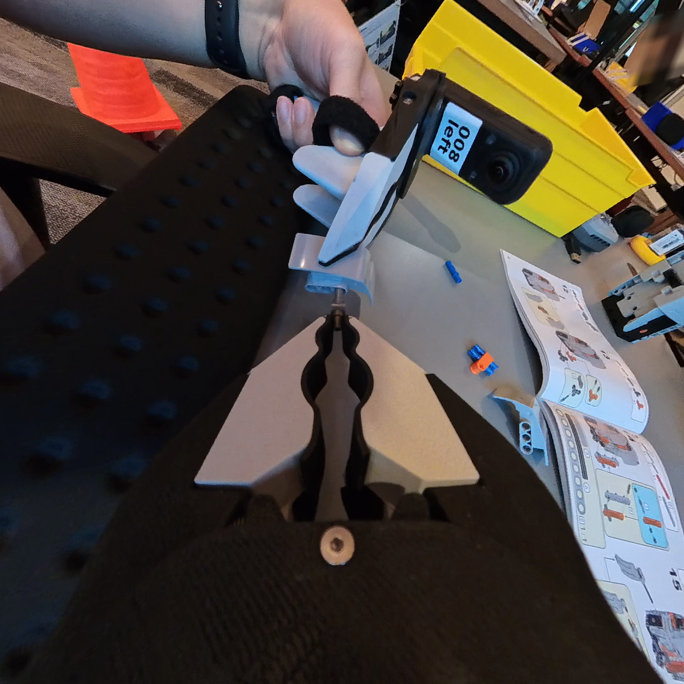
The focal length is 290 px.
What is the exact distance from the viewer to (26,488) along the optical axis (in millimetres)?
91

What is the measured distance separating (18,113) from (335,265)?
35.9cm

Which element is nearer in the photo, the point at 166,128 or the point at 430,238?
the point at 430,238

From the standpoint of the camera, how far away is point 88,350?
0.114 metres

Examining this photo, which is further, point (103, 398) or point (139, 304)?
point (139, 304)

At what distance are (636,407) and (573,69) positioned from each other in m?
4.421

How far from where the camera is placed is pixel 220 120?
0.697ft

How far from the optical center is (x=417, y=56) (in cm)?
39.7

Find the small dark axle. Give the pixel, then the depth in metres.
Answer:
(338,306), 0.149 metres

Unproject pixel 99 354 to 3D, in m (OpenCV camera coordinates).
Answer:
(-0.096, 0.005, 0.115)

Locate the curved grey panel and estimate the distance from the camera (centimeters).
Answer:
(325, 283), 15.6 centimeters

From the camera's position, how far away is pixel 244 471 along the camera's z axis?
66 mm

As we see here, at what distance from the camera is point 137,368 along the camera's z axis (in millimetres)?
118

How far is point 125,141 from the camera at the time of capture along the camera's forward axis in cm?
30.2

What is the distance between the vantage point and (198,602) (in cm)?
4.4

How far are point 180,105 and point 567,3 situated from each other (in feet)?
20.364

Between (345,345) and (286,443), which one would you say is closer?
(286,443)

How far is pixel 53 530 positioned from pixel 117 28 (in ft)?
1.022

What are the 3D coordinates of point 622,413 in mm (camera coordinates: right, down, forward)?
(247, 63, 258)
